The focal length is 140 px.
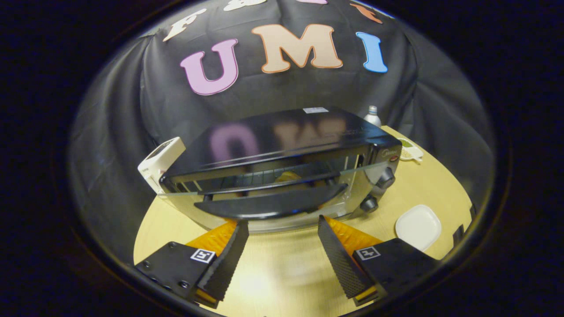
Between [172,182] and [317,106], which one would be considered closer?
[172,182]

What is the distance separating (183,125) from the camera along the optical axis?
1.956ft

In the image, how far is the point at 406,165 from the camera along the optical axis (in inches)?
14.37

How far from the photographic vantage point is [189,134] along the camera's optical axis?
25.03 inches

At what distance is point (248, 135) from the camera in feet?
0.70

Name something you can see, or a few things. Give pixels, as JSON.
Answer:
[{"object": "toaster oven", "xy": [282, 171]}]

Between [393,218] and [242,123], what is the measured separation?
1.362 feet

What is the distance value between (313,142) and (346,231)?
0.387 feet

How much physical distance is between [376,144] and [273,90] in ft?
1.78

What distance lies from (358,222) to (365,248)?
0.767ft

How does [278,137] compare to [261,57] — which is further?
[261,57]

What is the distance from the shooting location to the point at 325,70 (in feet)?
1.58

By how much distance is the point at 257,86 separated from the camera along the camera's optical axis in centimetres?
52.7

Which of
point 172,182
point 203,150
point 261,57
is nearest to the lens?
point 172,182

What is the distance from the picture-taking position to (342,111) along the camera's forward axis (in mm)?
280

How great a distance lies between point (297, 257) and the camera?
0.21m

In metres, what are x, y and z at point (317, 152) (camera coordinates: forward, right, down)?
(0.153, 0.035, -0.015)

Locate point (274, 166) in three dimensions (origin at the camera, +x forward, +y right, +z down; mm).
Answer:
(157, -12, 3)
